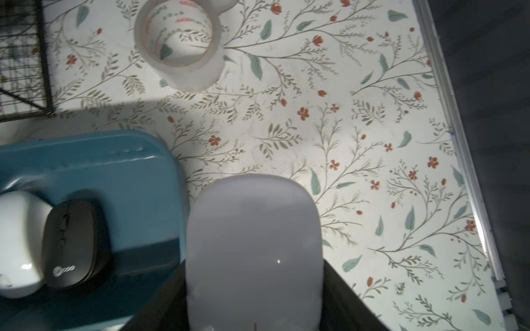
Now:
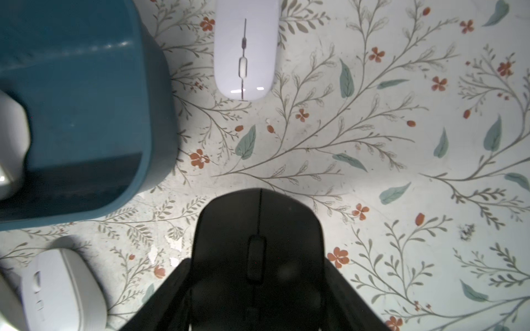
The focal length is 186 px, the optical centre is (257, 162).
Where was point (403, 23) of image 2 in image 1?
[349, 144]
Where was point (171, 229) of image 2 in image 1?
hidden
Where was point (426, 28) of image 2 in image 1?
[364, 148]
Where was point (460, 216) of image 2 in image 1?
[394, 277]
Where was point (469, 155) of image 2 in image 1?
[397, 233]
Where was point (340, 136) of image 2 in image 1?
hidden
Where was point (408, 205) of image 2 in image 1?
[361, 271]
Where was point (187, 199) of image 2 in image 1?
hidden
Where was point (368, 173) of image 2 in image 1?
[333, 250]
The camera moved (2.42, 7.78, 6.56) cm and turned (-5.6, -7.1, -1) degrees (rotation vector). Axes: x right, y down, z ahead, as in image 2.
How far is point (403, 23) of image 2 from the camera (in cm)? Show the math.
Same point in image 1: (349, 144)
Lens distortion: small, but non-square pixels can throw off triangulation
Estimated depth ≈ 17.8 cm
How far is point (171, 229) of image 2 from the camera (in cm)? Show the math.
Same point in image 1: hidden, so can't triangulate
Estimated depth ≈ 19.2 cm
